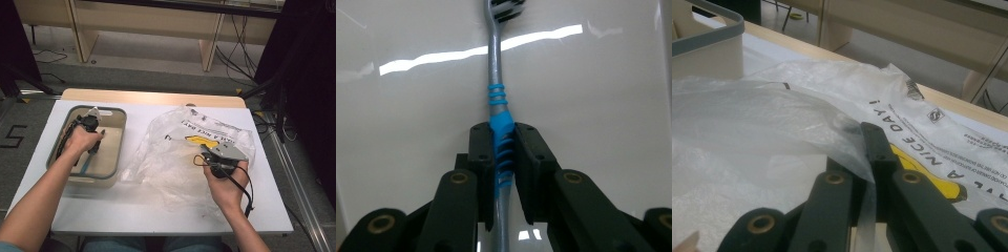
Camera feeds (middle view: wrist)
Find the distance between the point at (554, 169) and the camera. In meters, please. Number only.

0.075

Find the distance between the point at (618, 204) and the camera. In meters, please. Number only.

0.124

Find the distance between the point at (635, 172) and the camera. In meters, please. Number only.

0.123

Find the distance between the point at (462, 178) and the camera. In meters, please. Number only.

0.070

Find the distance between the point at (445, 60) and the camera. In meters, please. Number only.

0.108

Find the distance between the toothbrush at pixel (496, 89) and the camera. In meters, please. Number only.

0.106

